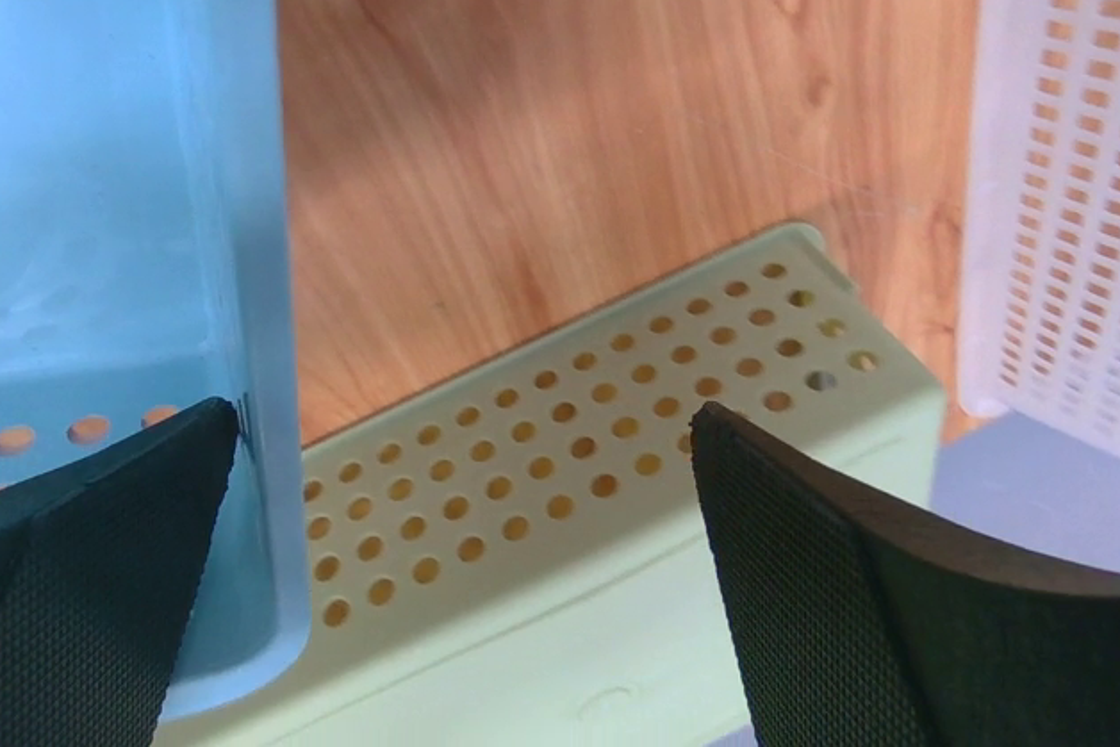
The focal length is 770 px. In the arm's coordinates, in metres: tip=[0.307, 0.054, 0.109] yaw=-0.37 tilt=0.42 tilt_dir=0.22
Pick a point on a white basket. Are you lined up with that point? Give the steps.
White basket: pixel (1110, 238)
Spot straight below the gripper: (359, 201)
Offset right in the image ≈ 0.256 m
Offset up in the image ≈ -0.035 m
Image right, in the arm's axes = (cos(yaw), sin(yaw)) = (cos(-0.37), sin(-0.37)) = (0.932, -0.362)
Image up, in the arm's axes = (-sin(yaw), cos(yaw)) = (0.362, 0.932)
Move = offset right * image right + offset up * image up = 0.256 * (0.932, -0.362) + (-0.035) * (0.362, 0.932) = (0.226, -0.125) m
Target = tip + move = (0.307, 0.054) + (0.226, -0.125) = (0.533, -0.071) m
Length of the move = sqrt(0.226^2 + (-0.125)^2) = 0.258 m
Lined up (within 0.02 m)? 0.258 >= 0.02, so no
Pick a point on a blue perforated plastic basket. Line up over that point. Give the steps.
Blue perforated plastic basket: pixel (16, 230)
Spot straight below the gripper: (359, 201)
Offset right in the image ≈ -0.083 m
Offset up in the image ≈ 0.014 m, after correcting for the viewing angle (in raw pixels, the point is below the landing spot)
Image right, in the arm's axes = (cos(yaw), sin(yaw)) = (cos(-0.37), sin(-0.37)) = (0.932, -0.362)
Image up, in the arm's axes = (-sin(yaw), cos(yaw)) = (0.362, 0.932)
Move = offset right * image right + offset up * image up = -0.083 * (0.932, -0.362) + 0.014 * (0.362, 0.932) = (-0.072, 0.043) m
Target = tip + move = (0.307, 0.054) + (-0.072, 0.043) = (0.235, 0.097) m
Length of the move = sqrt((-0.072)^2 + 0.043^2) = 0.084 m
Lined up before moving (within 0.02 m)? 0.084 >= 0.02, so no
